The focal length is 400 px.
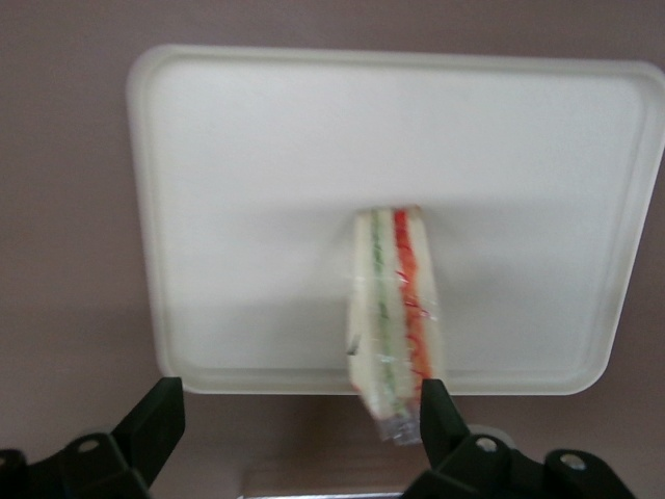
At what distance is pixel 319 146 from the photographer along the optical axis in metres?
0.291

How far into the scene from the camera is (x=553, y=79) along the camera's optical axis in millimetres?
281

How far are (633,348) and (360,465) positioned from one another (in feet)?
0.871

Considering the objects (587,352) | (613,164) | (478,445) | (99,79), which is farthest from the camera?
(587,352)

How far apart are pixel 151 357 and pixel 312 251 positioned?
0.166 m

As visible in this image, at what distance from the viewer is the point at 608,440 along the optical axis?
1.239 ft

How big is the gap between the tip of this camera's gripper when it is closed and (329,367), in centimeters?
18.8

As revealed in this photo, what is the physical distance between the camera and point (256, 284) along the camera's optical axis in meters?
0.322

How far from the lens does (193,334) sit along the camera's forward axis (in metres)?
0.333

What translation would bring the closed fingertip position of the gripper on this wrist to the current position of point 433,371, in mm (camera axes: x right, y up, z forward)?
(73, -19, 84)

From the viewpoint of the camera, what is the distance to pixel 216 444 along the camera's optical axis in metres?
0.369

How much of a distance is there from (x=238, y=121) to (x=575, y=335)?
32.4 centimetres

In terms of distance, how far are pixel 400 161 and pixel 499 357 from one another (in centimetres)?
19.0

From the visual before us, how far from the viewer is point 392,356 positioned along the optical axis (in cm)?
24.9

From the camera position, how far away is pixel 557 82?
28.1 centimetres

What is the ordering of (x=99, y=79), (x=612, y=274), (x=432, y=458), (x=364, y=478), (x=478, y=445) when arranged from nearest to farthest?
(x=478, y=445) → (x=432, y=458) → (x=99, y=79) → (x=612, y=274) → (x=364, y=478)

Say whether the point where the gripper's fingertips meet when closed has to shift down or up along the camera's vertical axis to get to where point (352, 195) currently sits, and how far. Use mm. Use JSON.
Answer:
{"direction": "up", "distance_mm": 97}

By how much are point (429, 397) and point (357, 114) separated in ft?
0.691

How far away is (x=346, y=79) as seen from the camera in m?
0.277

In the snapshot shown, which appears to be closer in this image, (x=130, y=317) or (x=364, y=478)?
(x=130, y=317)

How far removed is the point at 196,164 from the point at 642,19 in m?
0.322

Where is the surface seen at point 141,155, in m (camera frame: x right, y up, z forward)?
(-0.139, 0.072, 0.289)

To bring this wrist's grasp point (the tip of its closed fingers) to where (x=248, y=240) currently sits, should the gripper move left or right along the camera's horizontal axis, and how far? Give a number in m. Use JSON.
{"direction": "left", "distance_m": 0.054}

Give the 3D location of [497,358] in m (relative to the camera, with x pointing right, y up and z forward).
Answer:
(0.140, -0.089, 0.347)

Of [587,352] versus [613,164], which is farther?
[587,352]

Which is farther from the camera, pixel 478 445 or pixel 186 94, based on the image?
pixel 186 94

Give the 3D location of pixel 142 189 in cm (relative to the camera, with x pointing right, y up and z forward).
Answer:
(-14.2, 4.8, 29.7)
